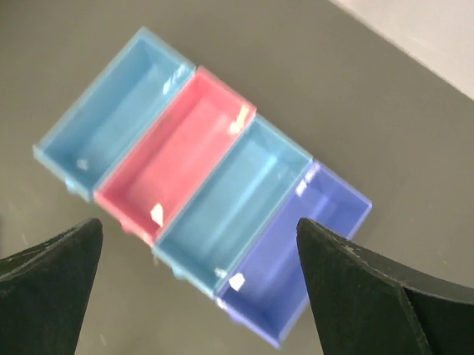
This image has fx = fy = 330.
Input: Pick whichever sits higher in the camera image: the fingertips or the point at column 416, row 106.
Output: The point at column 416, row 106.
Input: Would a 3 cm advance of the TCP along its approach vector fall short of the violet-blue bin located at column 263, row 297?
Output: Yes.
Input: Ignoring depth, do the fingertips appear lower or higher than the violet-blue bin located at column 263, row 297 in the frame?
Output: Higher.
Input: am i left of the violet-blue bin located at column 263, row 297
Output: Yes.
